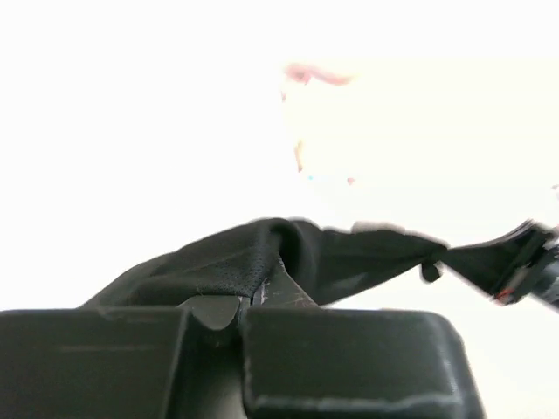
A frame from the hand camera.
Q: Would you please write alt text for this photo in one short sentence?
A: A gripper's dark jaws in front of a bunched black cloth on an overexposed white background.
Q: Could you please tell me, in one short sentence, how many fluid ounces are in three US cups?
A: Three US cups contain 24 US fluid ounces.
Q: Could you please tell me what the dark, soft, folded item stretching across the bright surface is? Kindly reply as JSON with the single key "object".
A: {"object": "black fabric"}
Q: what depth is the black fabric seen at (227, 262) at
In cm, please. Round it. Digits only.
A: 12
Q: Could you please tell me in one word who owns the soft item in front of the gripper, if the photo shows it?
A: Unknown
